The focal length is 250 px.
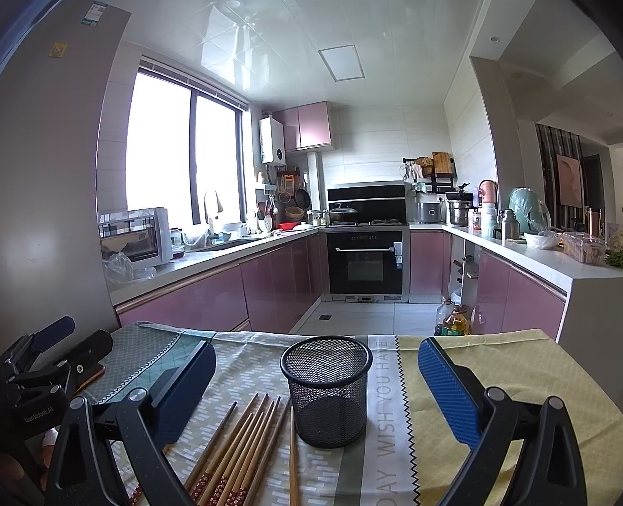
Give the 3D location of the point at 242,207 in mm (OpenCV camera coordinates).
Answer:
(-723, -490, 2535)

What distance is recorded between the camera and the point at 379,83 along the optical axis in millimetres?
2101

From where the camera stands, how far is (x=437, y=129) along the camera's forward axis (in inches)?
97.24

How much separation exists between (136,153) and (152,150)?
153mm

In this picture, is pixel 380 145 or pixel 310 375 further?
pixel 380 145

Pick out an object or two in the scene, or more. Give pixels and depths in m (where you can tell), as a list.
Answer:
- oven (365, 261): 2.463 m
- black mesh cup (326, 389)

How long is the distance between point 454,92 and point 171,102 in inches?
102.40

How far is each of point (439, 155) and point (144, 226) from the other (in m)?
2.88

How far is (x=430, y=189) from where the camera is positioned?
2.57 m

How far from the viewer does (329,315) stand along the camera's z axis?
230.4 centimetres

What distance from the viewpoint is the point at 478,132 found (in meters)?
1.52

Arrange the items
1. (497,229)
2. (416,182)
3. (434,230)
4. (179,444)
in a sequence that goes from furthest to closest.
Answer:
(416,182)
(434,230)
(497,229)
(179,444)

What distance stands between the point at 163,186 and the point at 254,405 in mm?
1704

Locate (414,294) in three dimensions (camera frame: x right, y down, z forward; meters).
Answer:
(1.048, 0.403, 2.352)

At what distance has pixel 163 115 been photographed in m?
1.41

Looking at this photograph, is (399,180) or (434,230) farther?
(399,180)

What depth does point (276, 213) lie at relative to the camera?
2743 mm

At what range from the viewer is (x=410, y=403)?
250 millimetres
